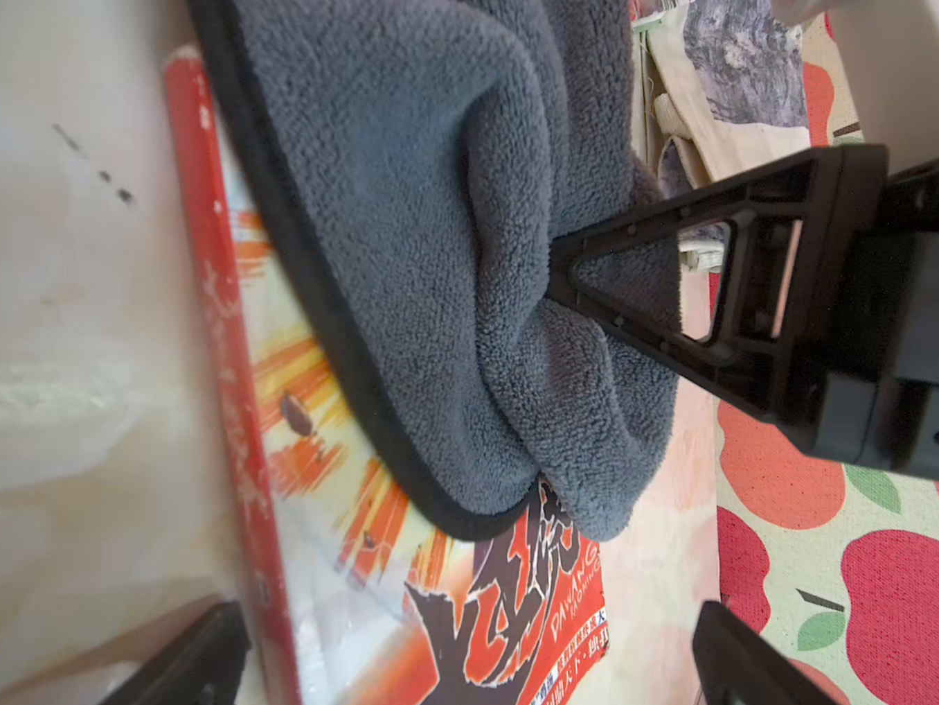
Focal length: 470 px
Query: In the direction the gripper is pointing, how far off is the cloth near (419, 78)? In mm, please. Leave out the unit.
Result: 48
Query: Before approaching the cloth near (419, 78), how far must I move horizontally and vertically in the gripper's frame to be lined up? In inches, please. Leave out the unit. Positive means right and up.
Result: -0.4, 3.7
